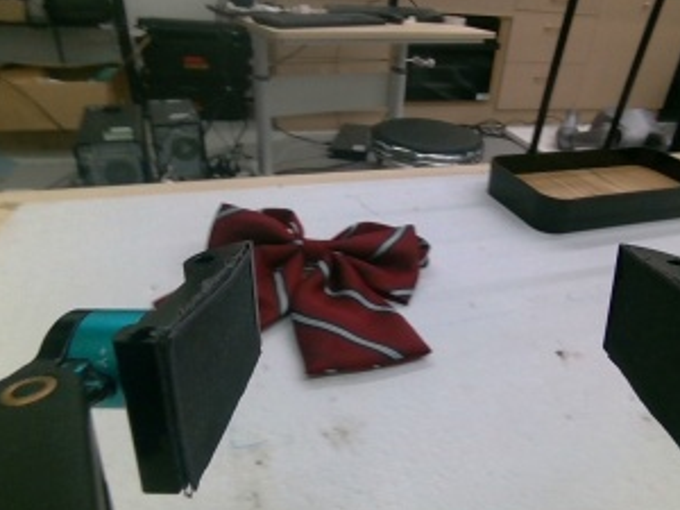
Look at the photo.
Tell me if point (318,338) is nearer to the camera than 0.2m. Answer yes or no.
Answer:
No
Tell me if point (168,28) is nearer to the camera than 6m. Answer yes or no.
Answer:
Yes
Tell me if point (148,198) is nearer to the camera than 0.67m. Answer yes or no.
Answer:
Yes
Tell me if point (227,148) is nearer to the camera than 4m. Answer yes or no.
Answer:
Yes
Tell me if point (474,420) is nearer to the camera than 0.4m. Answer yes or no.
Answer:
Yes
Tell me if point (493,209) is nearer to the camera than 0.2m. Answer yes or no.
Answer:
No
